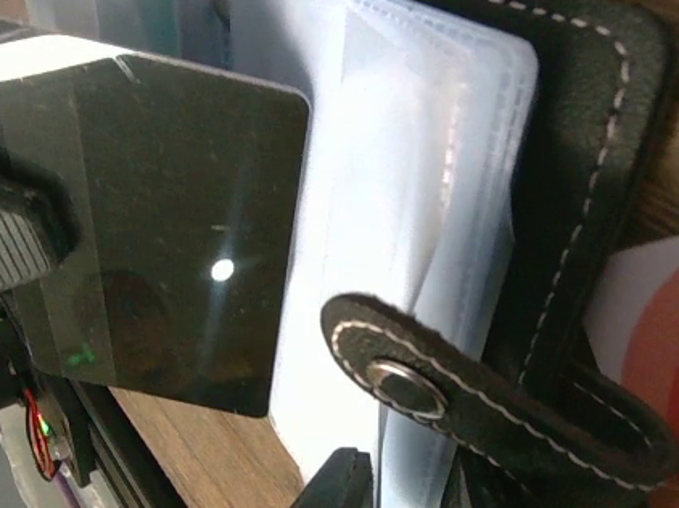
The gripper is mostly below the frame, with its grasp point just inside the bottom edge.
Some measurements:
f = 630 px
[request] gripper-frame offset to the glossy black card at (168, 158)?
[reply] 41 mm to the left; 43 mm up; 28 mm forward.
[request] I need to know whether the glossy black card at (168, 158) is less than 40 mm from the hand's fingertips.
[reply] No.
